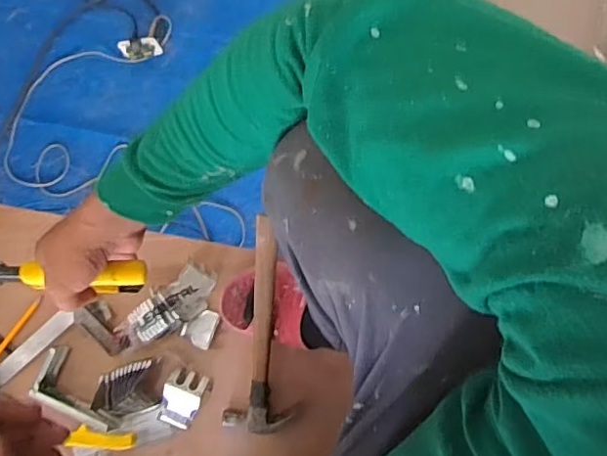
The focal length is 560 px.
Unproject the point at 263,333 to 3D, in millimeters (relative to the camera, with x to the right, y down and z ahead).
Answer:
(-54, 141, 750)

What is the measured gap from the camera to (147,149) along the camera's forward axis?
0.414 m

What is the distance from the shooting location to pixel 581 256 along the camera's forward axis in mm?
176

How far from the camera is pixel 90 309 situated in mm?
831

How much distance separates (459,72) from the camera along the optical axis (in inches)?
9.47

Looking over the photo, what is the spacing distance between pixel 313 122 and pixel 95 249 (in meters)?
0.258

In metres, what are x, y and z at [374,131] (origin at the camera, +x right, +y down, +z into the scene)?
(0.034, -0.045, 0.262)

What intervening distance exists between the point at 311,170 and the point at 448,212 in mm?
101

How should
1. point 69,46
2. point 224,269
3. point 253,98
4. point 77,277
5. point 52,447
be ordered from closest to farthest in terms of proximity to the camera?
point 253,98 → point 52,447 → point 77,277 → point 224,269 → point 69,46

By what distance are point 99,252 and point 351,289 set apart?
25.0cm

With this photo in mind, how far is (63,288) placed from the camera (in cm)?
47.9

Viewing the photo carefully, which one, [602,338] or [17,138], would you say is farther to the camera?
[17,138]

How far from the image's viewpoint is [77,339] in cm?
84.3

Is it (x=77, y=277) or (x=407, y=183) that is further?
(x=77, y=277)

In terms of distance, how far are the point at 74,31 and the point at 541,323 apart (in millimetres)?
1740

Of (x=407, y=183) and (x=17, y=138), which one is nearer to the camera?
(x=407, y=183)

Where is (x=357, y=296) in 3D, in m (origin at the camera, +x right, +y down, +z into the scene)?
(0.031, 0.040, 0.325)

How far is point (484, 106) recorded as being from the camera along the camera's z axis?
0.225 m

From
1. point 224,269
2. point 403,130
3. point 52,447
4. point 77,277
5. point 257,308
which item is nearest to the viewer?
point 403,130

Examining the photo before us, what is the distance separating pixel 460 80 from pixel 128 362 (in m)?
0.698

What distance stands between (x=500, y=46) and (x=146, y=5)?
156.9 centimetres

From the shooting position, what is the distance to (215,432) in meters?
0.803

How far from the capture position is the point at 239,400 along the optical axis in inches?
31.90
